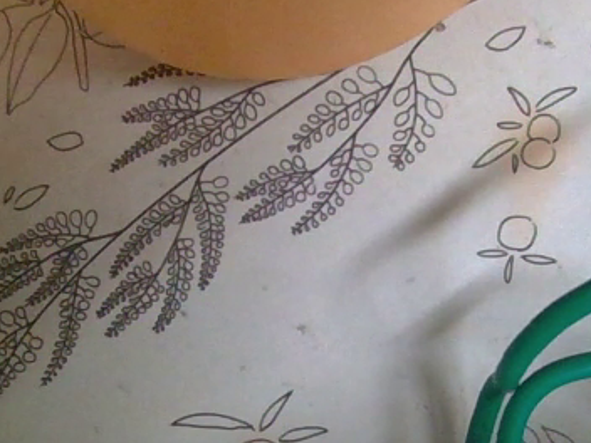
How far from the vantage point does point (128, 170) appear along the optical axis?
103 millimetres

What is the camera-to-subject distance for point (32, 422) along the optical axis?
0.097m

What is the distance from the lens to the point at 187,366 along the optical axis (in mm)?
97

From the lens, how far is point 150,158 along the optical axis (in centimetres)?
10.4

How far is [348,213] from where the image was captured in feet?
0.327

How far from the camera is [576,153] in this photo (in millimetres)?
99

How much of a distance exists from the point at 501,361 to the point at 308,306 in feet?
0.096

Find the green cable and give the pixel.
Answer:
(519, 433)

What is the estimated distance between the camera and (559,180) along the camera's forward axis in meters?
0.098

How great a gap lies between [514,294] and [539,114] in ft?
0.092

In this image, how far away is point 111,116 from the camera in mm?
105

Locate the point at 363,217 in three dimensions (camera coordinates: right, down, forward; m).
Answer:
(0.010, -0.001, 0.099)

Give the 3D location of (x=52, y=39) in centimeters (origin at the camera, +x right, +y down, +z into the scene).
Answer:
(-3.9, -2.9, 10.8)

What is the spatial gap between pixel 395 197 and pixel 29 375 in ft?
0.202

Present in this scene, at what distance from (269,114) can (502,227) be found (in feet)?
0.130
